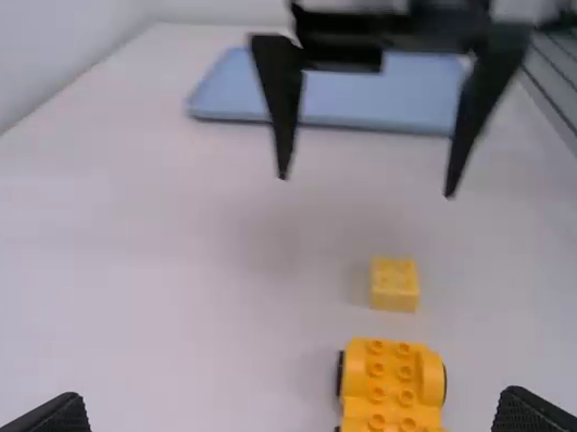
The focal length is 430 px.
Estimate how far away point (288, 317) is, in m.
0.30
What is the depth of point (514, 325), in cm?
30.0
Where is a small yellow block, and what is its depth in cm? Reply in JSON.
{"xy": [394, 276], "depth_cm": 30.8}
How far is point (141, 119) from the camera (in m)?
0.53
